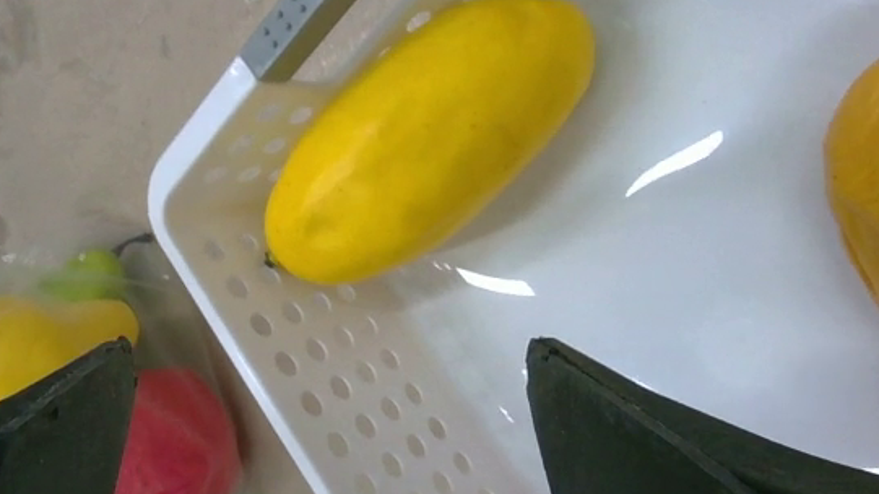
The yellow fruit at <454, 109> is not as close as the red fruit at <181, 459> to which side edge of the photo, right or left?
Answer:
left
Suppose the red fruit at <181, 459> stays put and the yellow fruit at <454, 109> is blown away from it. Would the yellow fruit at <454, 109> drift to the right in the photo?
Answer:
yes
